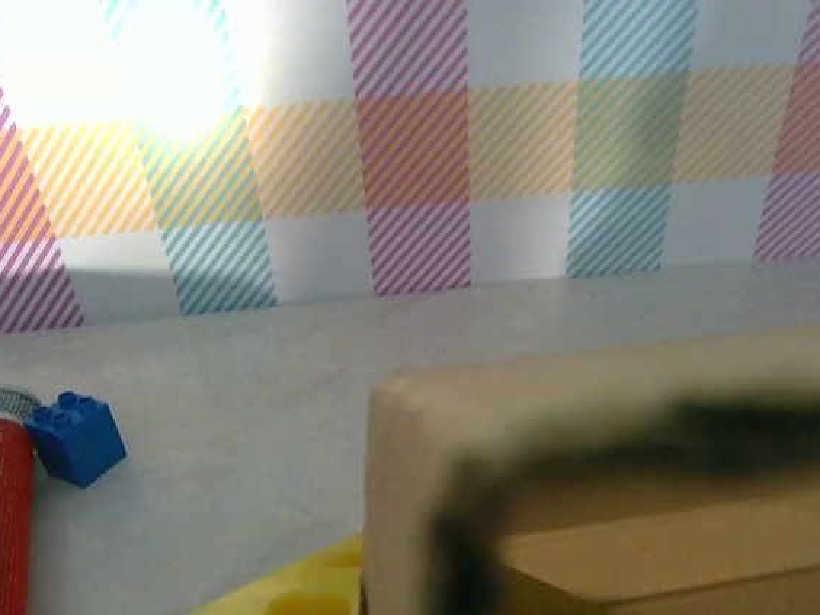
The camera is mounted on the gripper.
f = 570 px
Input: 1.1 inches of clearance, enough for the small blue plastic brick near (74, 432)? Yes or no?
Output: No
